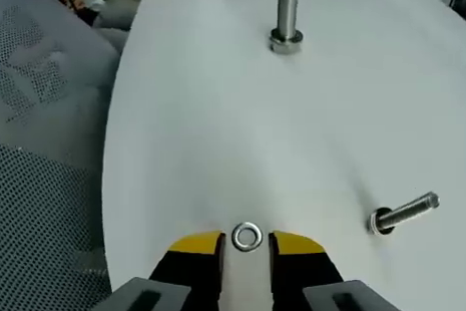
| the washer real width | 1.9 centimeters |
